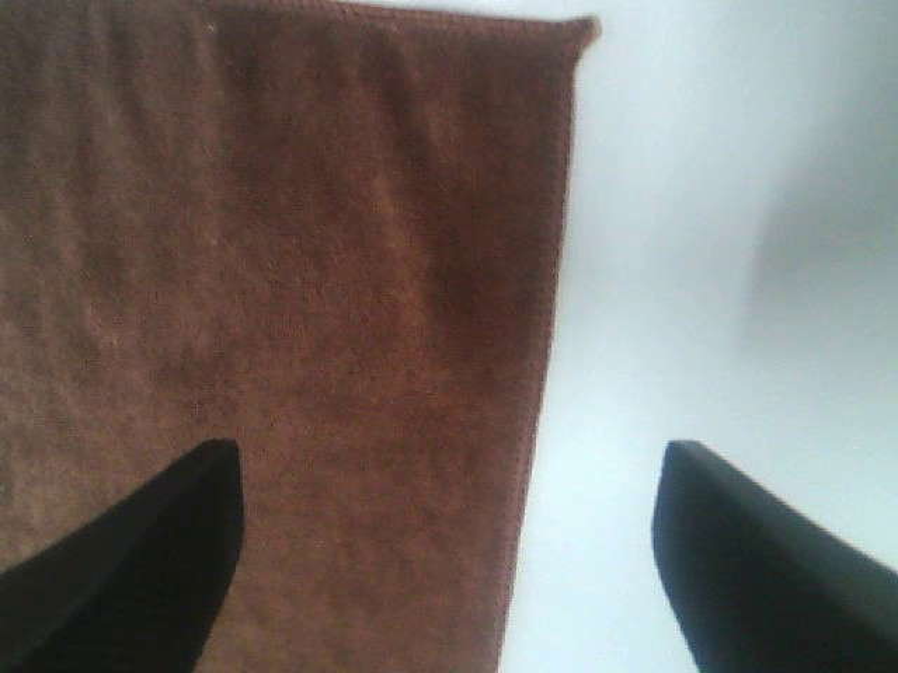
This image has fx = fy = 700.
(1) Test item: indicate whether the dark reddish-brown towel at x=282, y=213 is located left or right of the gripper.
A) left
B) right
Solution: A
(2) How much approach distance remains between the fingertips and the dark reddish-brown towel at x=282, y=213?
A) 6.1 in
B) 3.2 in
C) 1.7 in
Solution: B
